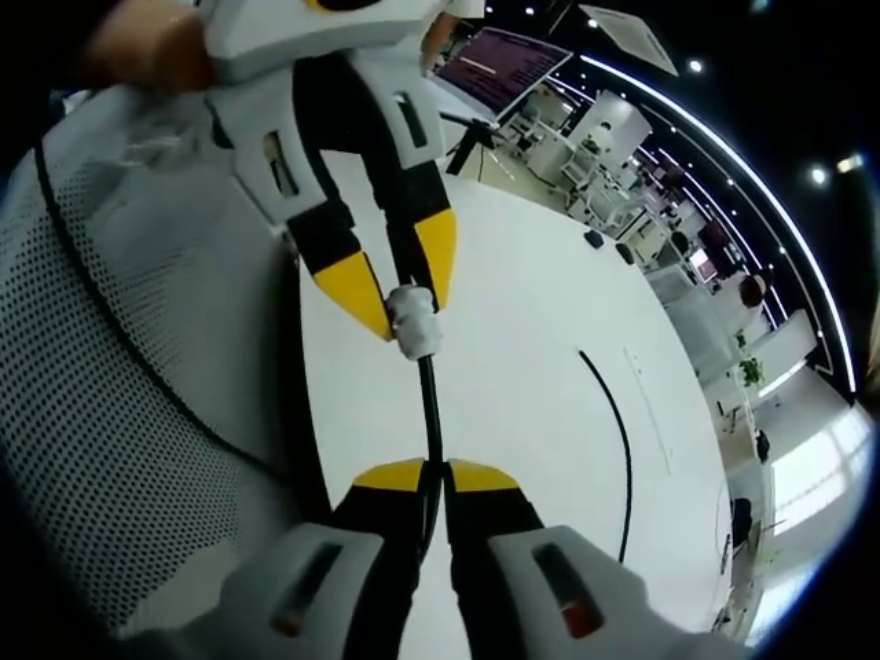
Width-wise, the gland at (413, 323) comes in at 19 mm.
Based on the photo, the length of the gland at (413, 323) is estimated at 30 mm.
